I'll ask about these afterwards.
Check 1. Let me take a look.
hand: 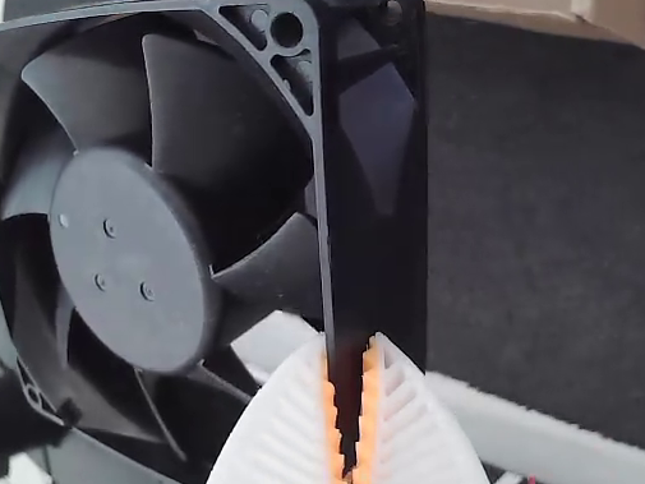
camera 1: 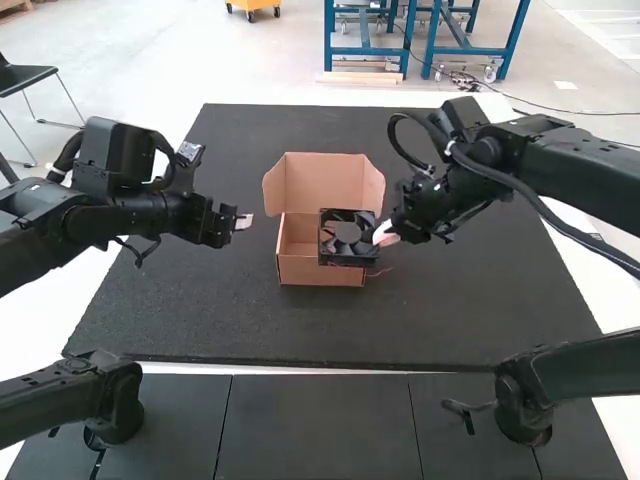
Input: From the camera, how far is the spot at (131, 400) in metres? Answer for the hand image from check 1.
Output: 0.210
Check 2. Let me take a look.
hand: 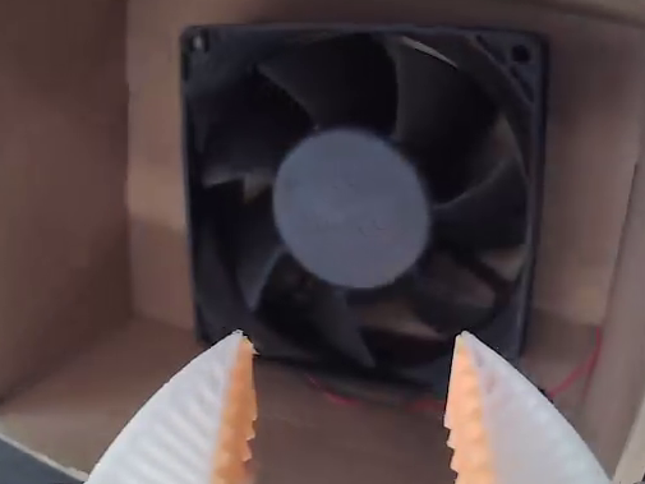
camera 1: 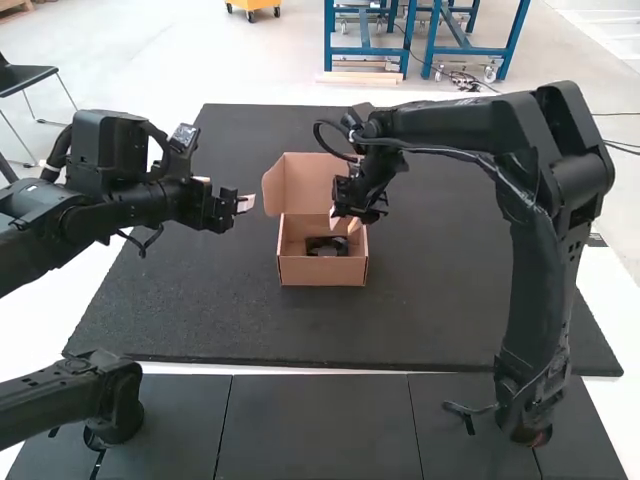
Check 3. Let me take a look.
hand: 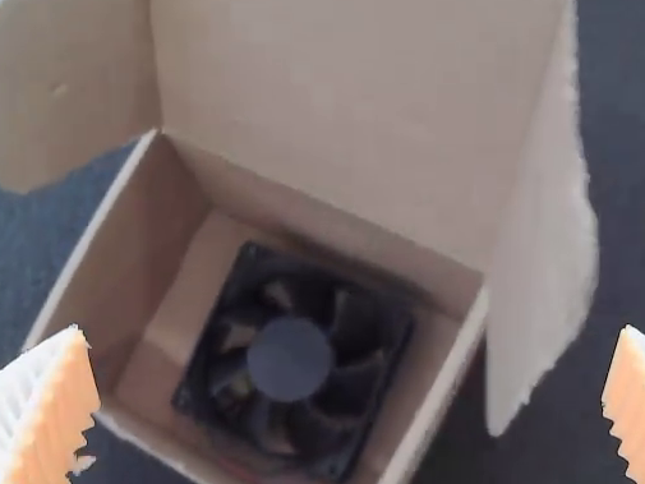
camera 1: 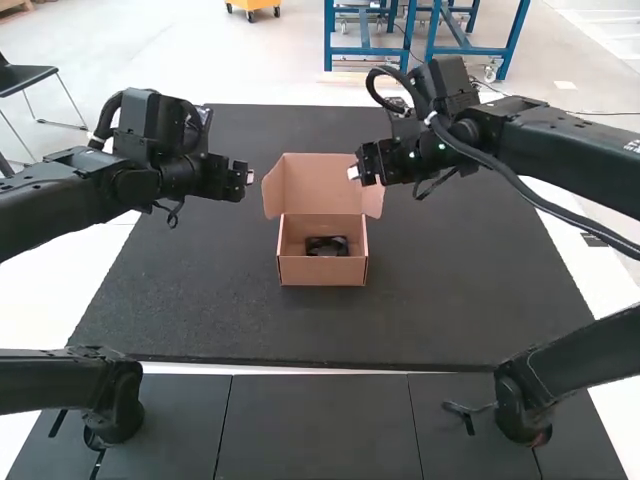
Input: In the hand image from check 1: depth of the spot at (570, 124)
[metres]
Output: 0.270
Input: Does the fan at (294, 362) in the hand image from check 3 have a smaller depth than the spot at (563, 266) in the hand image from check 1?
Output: No
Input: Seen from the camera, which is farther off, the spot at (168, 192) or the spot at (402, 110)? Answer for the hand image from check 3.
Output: spot at (168, 192)
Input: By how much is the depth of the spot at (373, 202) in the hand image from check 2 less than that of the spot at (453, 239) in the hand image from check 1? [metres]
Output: 0.141
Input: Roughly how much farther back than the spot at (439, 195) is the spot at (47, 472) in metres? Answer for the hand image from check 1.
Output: 0.206
